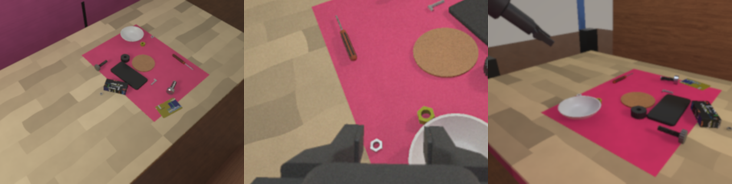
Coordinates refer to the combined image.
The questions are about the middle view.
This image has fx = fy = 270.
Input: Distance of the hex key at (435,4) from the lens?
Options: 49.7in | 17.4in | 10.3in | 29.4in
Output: 17.4in
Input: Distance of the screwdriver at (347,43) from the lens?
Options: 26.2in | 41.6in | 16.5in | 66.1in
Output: 16.5in
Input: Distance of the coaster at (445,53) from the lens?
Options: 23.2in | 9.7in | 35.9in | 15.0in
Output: 15.0in
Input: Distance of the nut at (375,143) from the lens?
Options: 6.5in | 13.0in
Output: 13.0in
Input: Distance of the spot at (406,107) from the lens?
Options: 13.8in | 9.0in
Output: 13.8in
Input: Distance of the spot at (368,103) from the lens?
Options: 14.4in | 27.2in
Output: 14.4in
